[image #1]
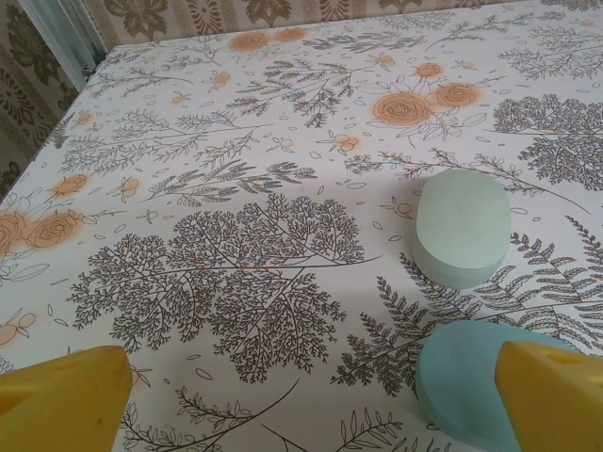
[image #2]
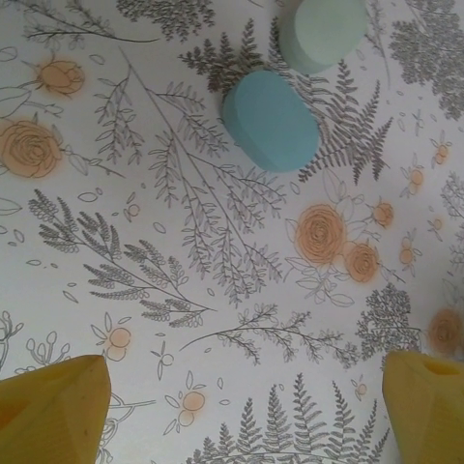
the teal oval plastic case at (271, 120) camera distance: 8.1 inches.
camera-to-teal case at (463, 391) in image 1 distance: 4.8 inches.
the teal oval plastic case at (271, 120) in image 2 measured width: 2.3 inches.
